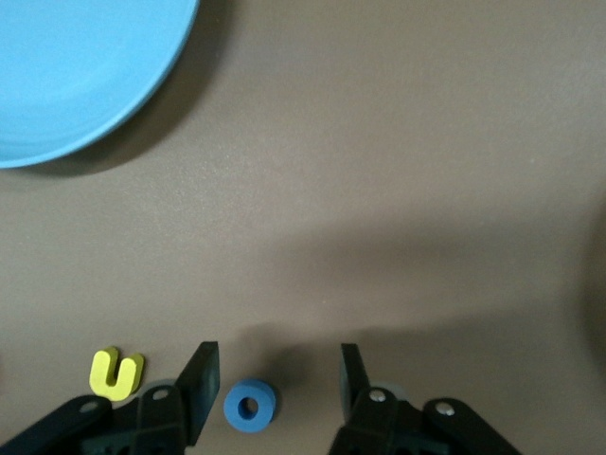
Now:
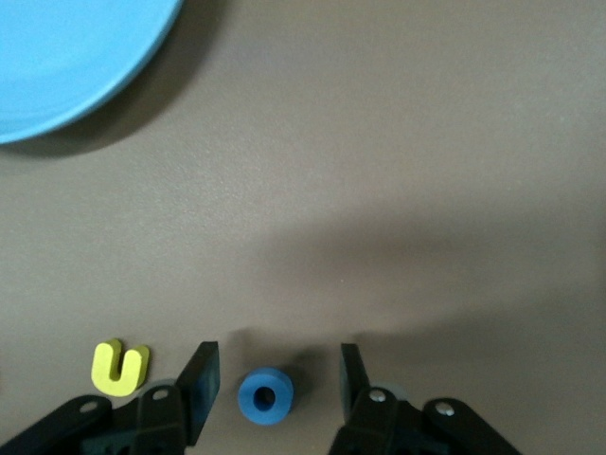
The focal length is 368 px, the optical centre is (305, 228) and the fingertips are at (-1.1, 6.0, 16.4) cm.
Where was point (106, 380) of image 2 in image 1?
[103, 385]
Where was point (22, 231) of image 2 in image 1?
[30, 244]
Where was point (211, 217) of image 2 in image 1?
[206, 238]
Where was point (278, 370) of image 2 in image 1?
[261, 382]
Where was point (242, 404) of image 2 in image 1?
[228, 413]
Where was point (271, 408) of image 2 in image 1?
[254, 417]
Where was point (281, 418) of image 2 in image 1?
[263, 427]
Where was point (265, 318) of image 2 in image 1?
[264, 322]
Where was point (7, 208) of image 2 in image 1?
[16, 221]
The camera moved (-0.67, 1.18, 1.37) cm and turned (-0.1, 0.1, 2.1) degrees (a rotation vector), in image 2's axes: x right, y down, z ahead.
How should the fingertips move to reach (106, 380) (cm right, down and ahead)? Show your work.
Match in image 1: (103, 385)
Lens distortion: small
With the camera's turn undone = (103, 385) rotated by (0.1, -0.1, -2.1) degrees = (108, 392)
Parallax in y = 392 - 380 = 12 px
Pixels from centre = 392 - 228 = 164 px
Depth = (focal length * move down - pixels from centre * move ahead) / parallax = (368 * 1.18 - 164 * 1.37) / 12 = (434.24 - 224.68) / 12 = 209.56 / 12 = 17.5 cm
Right of the camera = (x - centre x) * depth / focal length = (106 - 305) * 17.5 / 368 = -9.5 cm
Down from the camera = (y - centre y) * depth / focal length = (380 - 228) * 17.5 / 368 = 7.2 cm
From the fingertips = (right, down, depth) - fingertips = (-9.5, 7.2, 17.5) - (-1.1, 6.0, 16.4) = (-8.4, 1.2, 1.1) cm
Would the fingertips close on that exact spot? no
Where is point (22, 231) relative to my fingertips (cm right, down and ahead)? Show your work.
Match in image 1: (30, 244)
Lens distortion: small
With the camera's turn undone = (30, 244) rotated by (0.1, -0.1, -2.1) degrees = (30, 253)
Parallax in y = 253 - 231 = 22 px
Pixels from centre = 253 - 228 = 25 px
Depth = (focal length * move down - pixels from centre * move ahead) / parallax = (368 * 1.18 - 25 * 1.37) / 22 = (434.24 - 34.25) / 22 = 399.99 / 22 = 18.2 cm
Right of the camera: about -14.2 cm
Down from the camera: about 0.1 cm
From the fingertips = (right, down, depth) - fingertips = (-14.2, 0.1, 18.2) - (-1.1, 6.0, 16.4) = (-13.1, -5.9, 1.8) cm
Would the fingertips close on that exact spot? no
